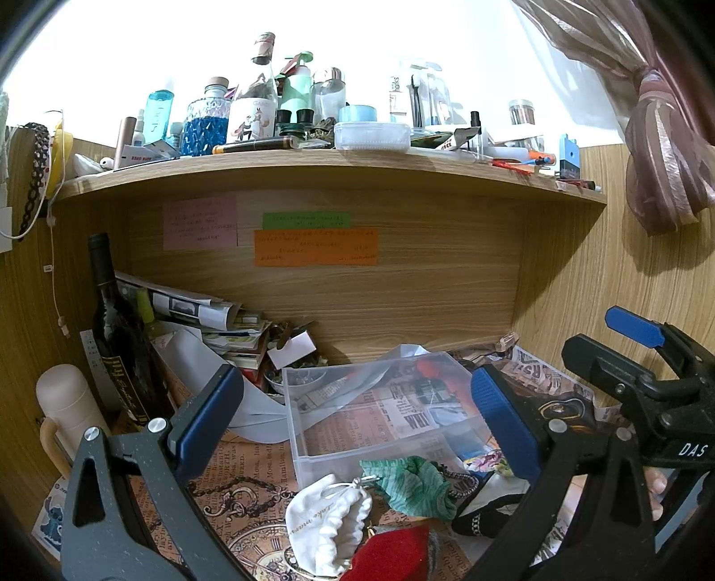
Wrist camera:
1. Depth reading at the crumpled green knitted cloth at 416,487?
18.9 cm
2. Camera-to-spot at 380,435 range?
33.4 cm
3. Is the spot at 147,258 or is the spot at 315,519 the farther one from the camera?
the spot at 147,258
4. I want to know how far the spot at 437,63 is from the camera.
35.0 cm
